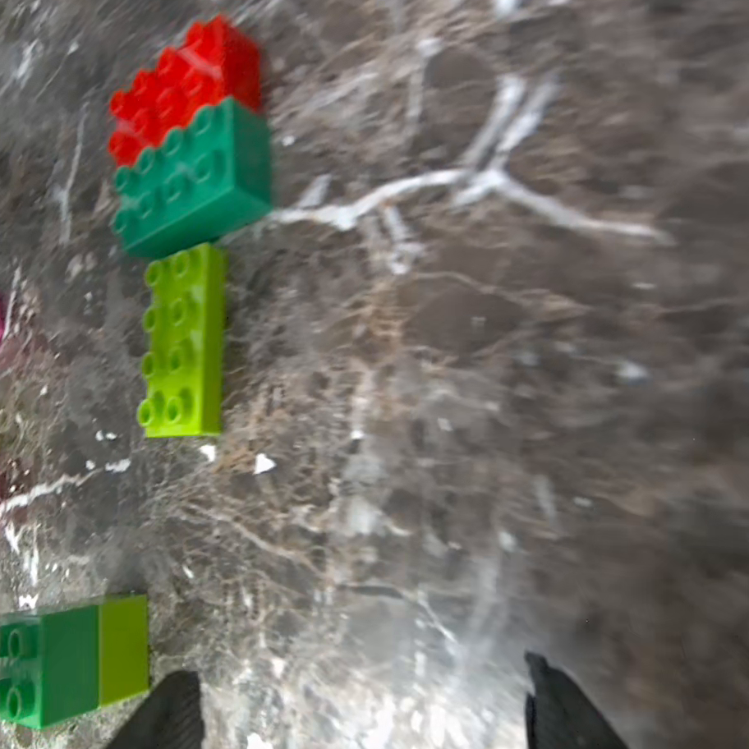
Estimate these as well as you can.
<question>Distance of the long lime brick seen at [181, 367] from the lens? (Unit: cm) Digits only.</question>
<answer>19.0</answer>
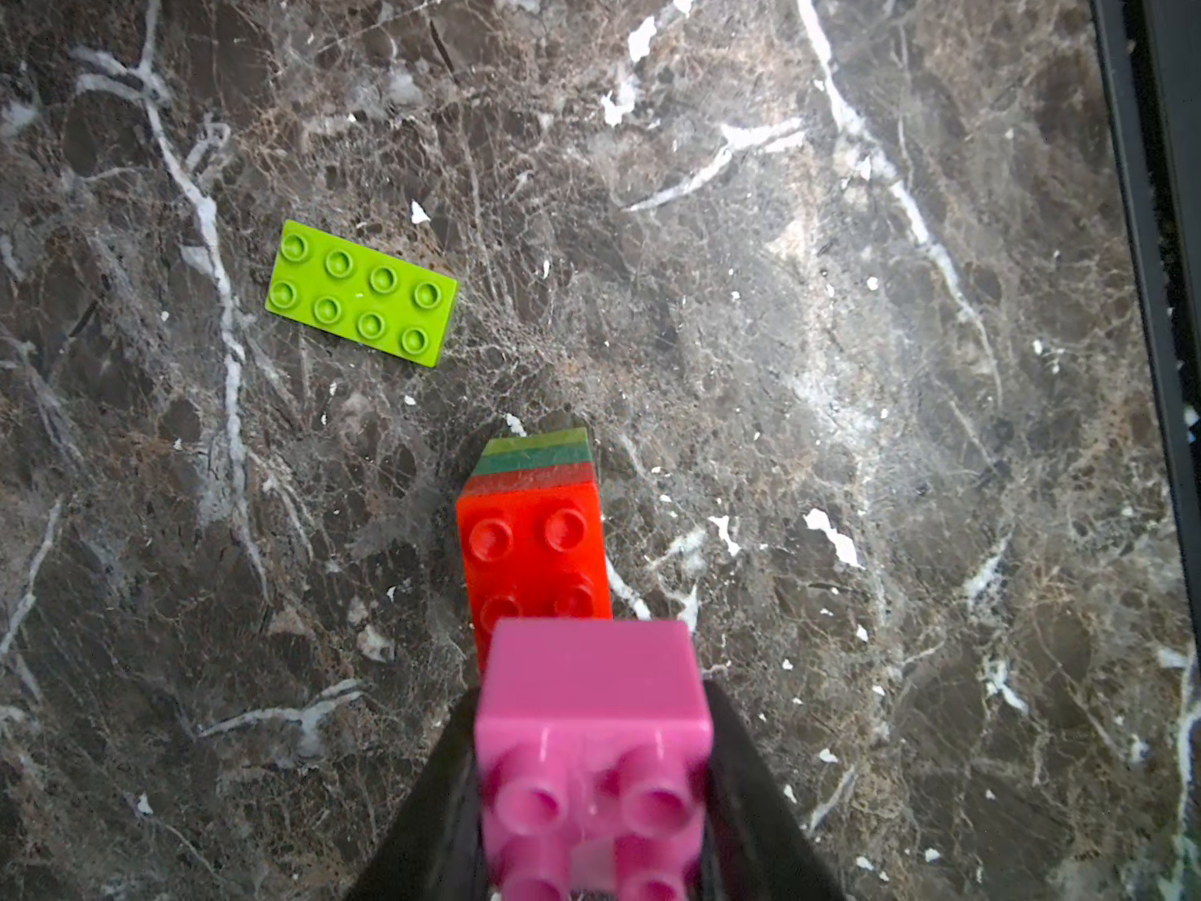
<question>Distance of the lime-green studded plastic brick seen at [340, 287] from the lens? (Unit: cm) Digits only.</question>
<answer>19.8</answer>
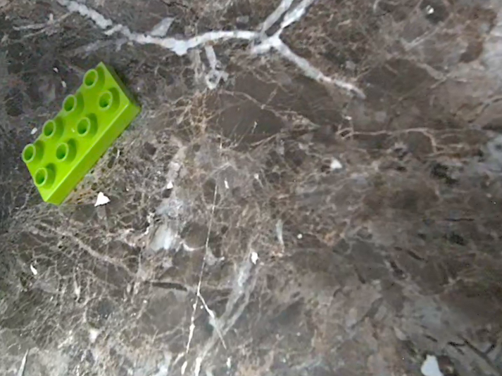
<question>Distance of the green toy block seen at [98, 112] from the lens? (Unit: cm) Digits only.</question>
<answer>23.0</answer>
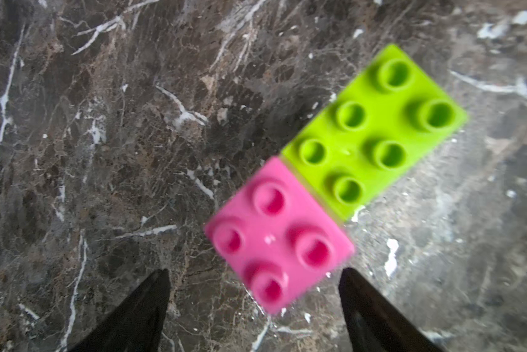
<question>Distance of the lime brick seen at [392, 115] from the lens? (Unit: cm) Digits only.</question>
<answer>6.5</answer>
